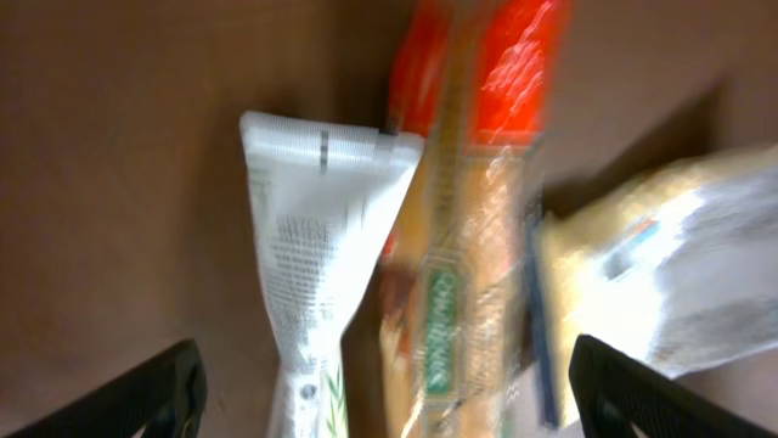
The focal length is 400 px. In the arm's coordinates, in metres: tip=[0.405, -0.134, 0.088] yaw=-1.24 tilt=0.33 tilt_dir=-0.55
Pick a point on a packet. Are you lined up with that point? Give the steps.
Packet: at (471, 65)
Where the gripper would land: (334, 237)
Gap right in the image ≈ 0.044 m
Gap up in the image ≈ 0.076 m
Image right, in the arm's axes = (cos(yaw), sin(yaw)) = (cos(-1.24), sin(-1.24)) = (0.325, -0.946)
Image up, in the arm's axes = (-sin(yaw), cos(yaw)) = (0.946, 0.325)
Move = gap right * image right + gap up * image up = 0.044 * (0.325, -0.946) + 0.076 * (0.946, 0.325) = (0.086, -0.017) m
New position = tip + move = (0.405, -0.134) + (0.086, -0.017) = (0.491, -0.151) m
Length of the move = sqrt(0.086^2 + (-0.017)^2) = 0.088 m
Lined up (within 0.02 m)? 0.088 >= 0.02, so no
